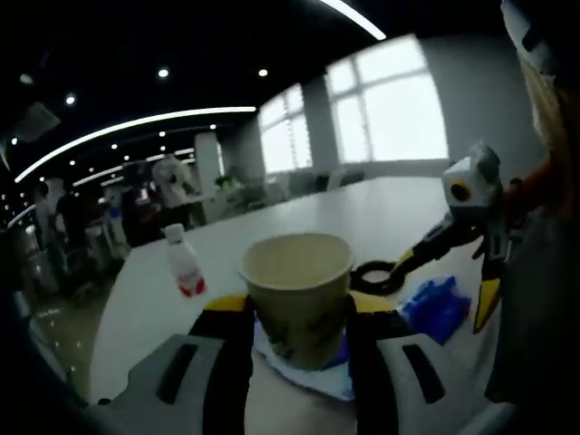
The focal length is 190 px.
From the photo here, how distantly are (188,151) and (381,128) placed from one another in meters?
5.14

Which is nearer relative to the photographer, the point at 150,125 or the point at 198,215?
the point at 198,215

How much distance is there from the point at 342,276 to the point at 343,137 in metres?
3.06

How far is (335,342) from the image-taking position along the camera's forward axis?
0.10 meters

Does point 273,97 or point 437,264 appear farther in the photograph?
point 273,97

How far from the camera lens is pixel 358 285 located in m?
0.31

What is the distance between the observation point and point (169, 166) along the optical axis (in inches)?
81.63

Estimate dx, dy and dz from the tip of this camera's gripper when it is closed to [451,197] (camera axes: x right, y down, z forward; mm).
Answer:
(186, -68, 50)

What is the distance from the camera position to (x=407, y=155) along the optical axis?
210.1cm

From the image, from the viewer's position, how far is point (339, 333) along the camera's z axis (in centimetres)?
9.9

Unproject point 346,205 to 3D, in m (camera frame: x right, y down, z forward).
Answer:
(0.248, -0.035, 0.953)

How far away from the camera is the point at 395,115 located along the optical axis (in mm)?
2046

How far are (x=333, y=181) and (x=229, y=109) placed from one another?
11.425 feet

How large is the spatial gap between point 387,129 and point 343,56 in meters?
1.45

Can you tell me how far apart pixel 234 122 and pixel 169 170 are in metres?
3.58

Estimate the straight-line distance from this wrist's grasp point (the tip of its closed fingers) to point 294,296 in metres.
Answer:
0.05

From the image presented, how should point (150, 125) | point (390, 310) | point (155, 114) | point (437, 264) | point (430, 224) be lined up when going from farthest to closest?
point (150, 125) > point (155, 114) > point (430, 224) > point (437, 264) > point (390, 310)

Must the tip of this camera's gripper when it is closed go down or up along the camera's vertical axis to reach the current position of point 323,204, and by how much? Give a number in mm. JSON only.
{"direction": "up", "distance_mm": 93}

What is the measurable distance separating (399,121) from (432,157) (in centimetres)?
62.8

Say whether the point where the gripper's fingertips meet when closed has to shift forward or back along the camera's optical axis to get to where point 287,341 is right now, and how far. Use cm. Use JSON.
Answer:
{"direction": "back", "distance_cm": 3.5}

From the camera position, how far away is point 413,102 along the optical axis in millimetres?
1787

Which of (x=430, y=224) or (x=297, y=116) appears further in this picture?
(x=297, y=116)

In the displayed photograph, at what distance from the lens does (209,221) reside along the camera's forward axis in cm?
285.2

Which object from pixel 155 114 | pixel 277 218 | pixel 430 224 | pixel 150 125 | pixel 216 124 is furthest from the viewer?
pixel 216 124

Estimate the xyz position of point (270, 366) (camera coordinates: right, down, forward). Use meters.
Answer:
(-0.034, 0.193, 0.181)

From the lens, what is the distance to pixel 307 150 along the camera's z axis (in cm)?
341.8

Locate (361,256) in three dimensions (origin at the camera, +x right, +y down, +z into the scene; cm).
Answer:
(15.2, 10.5, 43.6)
